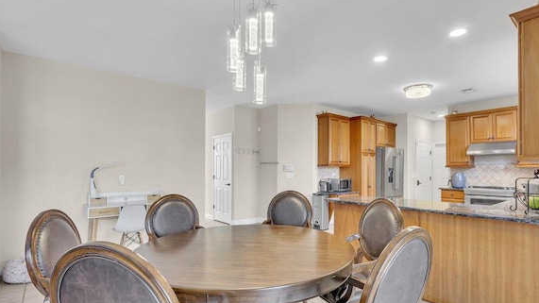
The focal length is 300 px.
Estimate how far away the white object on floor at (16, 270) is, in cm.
308.6
